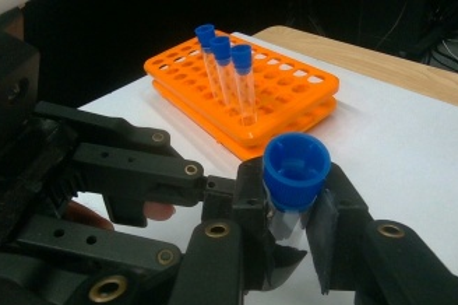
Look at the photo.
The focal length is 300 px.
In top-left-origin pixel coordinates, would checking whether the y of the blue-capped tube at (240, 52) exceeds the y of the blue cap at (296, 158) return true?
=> no
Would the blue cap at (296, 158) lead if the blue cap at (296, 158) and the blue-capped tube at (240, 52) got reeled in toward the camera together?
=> yes
